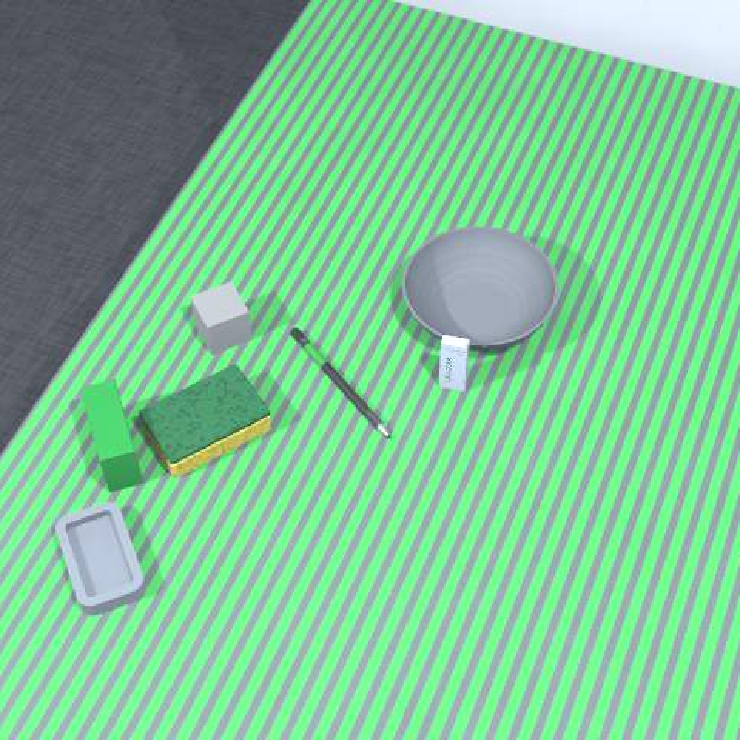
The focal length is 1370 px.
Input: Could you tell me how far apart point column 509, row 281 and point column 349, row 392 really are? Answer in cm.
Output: 19 cm
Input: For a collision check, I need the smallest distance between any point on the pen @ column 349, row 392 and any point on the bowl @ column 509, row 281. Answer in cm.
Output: 8 cm
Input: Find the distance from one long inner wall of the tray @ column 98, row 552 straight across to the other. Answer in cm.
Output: 4 cm
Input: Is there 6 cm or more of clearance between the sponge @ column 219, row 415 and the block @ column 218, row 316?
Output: no
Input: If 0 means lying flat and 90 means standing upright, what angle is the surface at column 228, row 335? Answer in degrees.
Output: 90°
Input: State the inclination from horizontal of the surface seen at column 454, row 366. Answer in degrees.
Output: 90°
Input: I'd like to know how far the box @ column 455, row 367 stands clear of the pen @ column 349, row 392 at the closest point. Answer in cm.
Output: 6 cm
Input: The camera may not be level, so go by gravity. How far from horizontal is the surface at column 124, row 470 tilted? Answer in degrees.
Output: 90°
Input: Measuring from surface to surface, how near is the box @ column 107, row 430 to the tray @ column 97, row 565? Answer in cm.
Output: 2 cm
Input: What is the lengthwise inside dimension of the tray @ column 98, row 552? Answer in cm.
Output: 7 cm
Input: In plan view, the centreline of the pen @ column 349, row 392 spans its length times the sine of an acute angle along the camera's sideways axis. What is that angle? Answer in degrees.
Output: 35°
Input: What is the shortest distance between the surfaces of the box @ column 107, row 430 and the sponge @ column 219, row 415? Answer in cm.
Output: 1 cm
